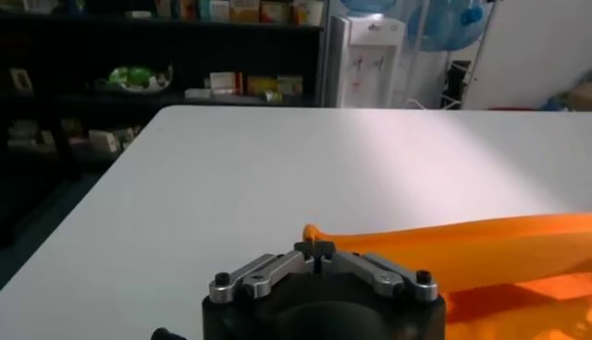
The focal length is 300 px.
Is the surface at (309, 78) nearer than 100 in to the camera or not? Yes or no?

yes

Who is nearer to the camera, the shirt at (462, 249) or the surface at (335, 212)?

the shirt at (462, 249)

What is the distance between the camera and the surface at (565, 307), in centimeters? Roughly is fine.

approximately 24 cm

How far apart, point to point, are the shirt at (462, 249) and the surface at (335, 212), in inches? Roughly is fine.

approximately 5 in

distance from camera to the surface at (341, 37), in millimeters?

approximately 1411 mm

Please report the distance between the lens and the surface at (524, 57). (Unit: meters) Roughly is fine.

approximately 1.90 m

